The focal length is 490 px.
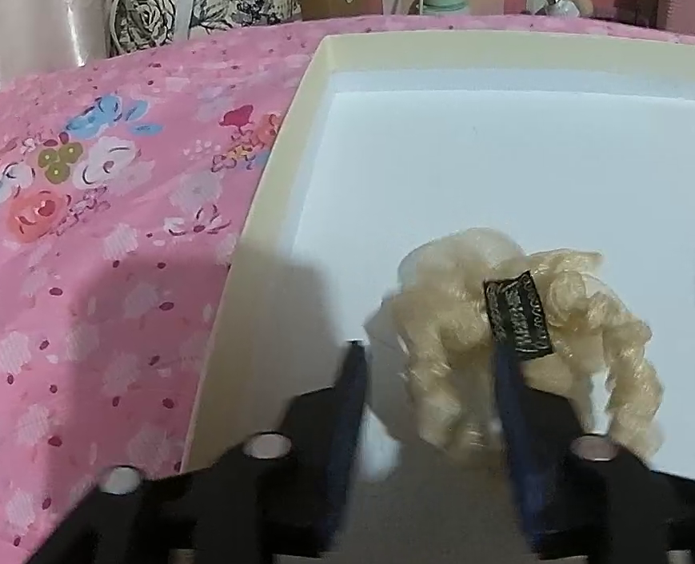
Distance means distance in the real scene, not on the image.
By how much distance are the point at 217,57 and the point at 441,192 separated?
0.188 metres

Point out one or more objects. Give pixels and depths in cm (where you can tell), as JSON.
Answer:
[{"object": "cream scrunchie", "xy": [525, 341]}, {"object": "shallow tray", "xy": [589, 69], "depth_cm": 21.1}]

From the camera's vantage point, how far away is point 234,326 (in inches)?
5.18

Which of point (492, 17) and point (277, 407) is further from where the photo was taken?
point (492, 17)

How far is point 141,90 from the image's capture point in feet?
0.878

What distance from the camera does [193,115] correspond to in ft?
0.809

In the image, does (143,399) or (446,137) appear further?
(446,137)

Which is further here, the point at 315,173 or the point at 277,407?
the point at 315,173

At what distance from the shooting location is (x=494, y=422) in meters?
0.106

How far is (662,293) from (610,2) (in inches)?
36.70

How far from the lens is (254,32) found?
307 millimetres

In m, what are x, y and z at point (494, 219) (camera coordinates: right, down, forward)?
(0.054, -0.023, 0.176)

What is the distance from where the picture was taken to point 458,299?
130 mm

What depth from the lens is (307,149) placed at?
0.198 metres

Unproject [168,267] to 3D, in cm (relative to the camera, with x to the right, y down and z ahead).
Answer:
(-7.0, -0.5, 18.4)

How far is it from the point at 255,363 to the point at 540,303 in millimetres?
83

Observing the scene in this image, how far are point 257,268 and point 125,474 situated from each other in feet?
0.275

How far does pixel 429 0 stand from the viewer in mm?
792
